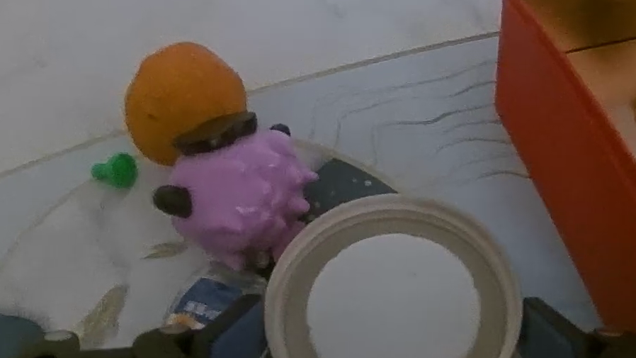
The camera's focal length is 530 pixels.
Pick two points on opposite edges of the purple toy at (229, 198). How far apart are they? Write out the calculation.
Physical size ≈ 4.8 cm
Edge pixels: (198, 244), (277, 129)
Size in pixels = √((277 − 198)² + (244 − 129)²) = 140 px
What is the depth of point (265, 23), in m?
0.28
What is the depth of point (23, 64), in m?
0.29
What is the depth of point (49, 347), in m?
0.07
